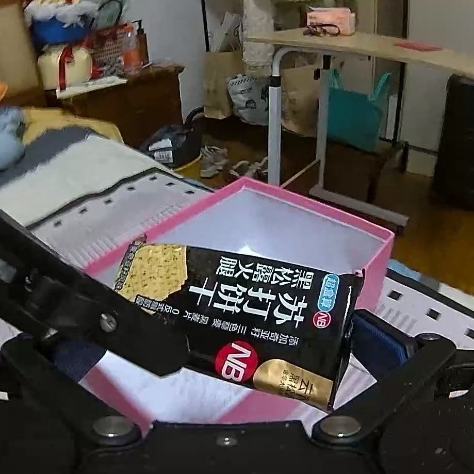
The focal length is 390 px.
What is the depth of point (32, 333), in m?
0.090
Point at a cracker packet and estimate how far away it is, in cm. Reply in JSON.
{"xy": [270, 325], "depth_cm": 13.0}
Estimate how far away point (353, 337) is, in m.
0.119
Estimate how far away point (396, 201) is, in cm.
141.3
